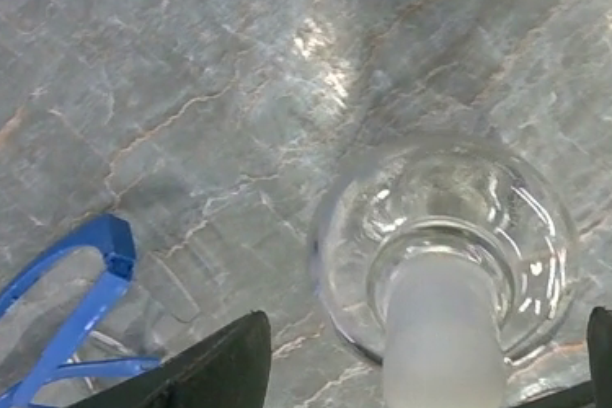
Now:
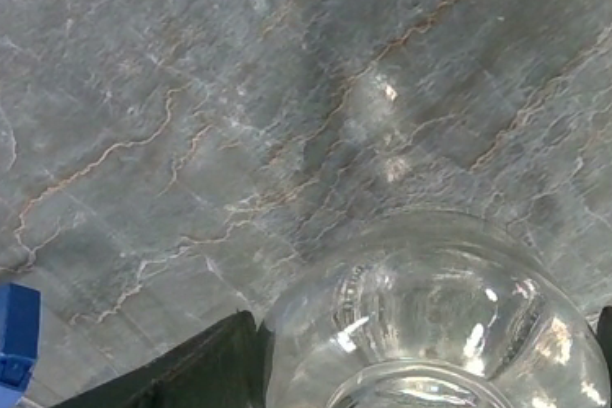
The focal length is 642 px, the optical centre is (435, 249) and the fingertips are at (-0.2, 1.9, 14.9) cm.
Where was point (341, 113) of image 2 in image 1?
[371, 65]
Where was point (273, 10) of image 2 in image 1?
out of view
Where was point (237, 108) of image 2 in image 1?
[291, 64]
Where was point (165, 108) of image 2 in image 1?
[235, 67]
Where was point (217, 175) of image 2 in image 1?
[273, 120]
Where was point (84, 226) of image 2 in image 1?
[162, 170]
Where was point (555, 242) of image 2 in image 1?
[538, 163]
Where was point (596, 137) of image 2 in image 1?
[564, 75]
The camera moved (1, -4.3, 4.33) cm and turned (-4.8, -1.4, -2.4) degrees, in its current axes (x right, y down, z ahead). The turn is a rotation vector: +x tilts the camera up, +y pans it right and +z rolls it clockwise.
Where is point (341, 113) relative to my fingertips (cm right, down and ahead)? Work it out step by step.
In image 1: (371, 65)
Lens distortion: small
Without the rotation = (371, 65) rotated by (4.8, 1.4, 2.4) degrees = (394, 3)
Parallax in y = 3 − 113 = -110 px
Pixels from centre = 3 − 249 = -246 px
Depth = (focal length × move down − pixels from centre × move ahead) / parallax = (642 × (-4.3) − (-246) × 4.33) / (-110) = (-2760.6 − (-1065.18)) / (-110) = -1695.42 / (-110) = 15.4 cm
Right of the camera = (x − centre x) × depth / focal length = (341 − 435) × 15.4 / 642 = -2.3 cm
Down from the camera = (y − centre y) × depth / focal length = (113 − 249) × 15.4 / 642 = -3.3 cm
From the fingertips = (right, down, depth) − fingertips = (-2.3, -3.3, 15.4) − (-0.2, 1.9, 14.9) = (-2.1, -5.2, 0.5) cm
Between the fingers? no
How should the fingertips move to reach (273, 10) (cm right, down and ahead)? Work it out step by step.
In image 1: out of view, so can't triangulate
Depth by eye ≈ 14.3 cm
Right of the camera = (x − centre x) × depth / focal length = (273 − 435) × 14.3 / 642 = -3.6 cm
Down from the camera = (y − centre y) × depth / focal length = (10 − 249) × 14.3 / 642 = -5.3 cm
From the fingertips = (right, down, depth) − fingertips = (-3.6, -5.3, 14.3) − (-0.2, 1.9, 14.9) = (-3.4, -7.2, -0.6) cm
Between the fingers? no
